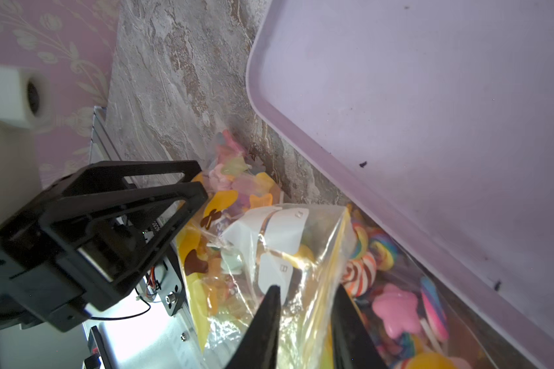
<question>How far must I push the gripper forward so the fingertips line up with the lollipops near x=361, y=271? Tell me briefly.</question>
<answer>Approx. 1.1 inches.</answer>
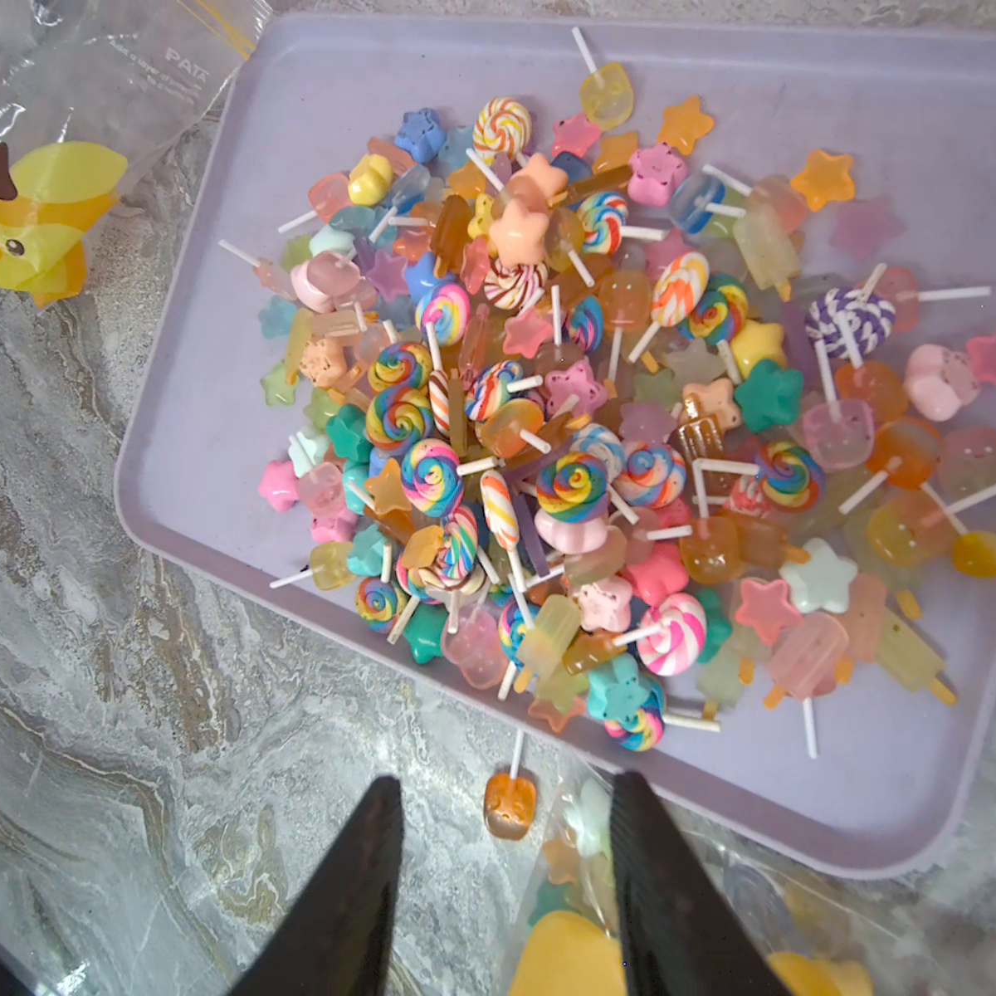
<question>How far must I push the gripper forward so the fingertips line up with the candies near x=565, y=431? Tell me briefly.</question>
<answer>Approx. 4.3 inches.</answer>
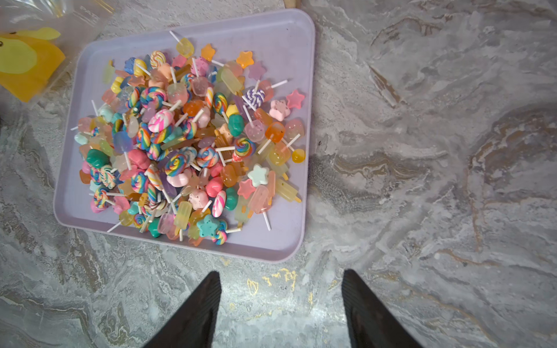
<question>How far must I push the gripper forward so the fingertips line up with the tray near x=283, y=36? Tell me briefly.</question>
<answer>Approx. 8.6 inches.</answer>
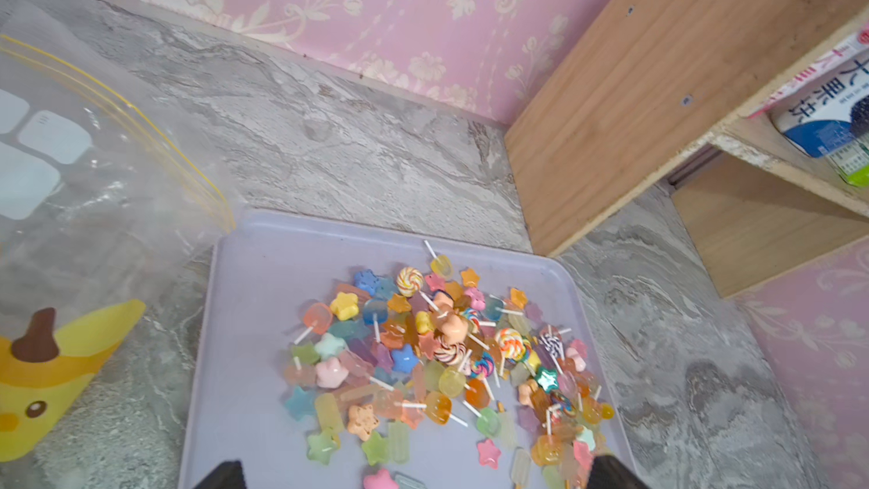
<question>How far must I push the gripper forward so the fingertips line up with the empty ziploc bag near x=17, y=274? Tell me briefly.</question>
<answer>Approx. 3.8 inches.</answer>
